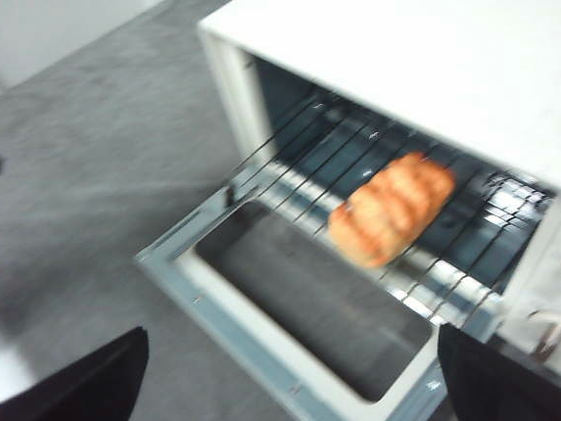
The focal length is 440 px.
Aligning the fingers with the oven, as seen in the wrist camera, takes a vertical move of 56 mm up.
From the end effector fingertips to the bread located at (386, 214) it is 212 mm.
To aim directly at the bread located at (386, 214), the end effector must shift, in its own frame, down.
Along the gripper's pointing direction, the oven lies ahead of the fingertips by 208 mm.
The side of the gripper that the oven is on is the right.
